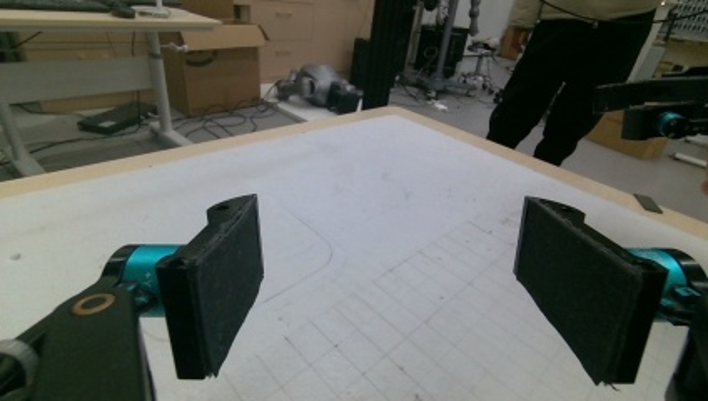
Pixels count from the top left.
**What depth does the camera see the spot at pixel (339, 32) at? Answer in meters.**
3.20

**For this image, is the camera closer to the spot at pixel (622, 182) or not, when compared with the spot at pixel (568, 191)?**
no

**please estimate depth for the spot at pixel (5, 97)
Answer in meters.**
1.38

